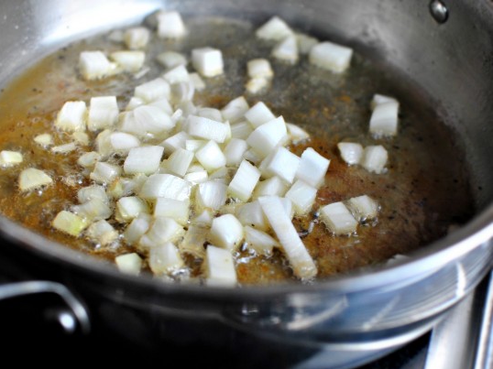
In this image, the depth of the white onion piece at (288, 237) is roughly 40.2 centimeters.
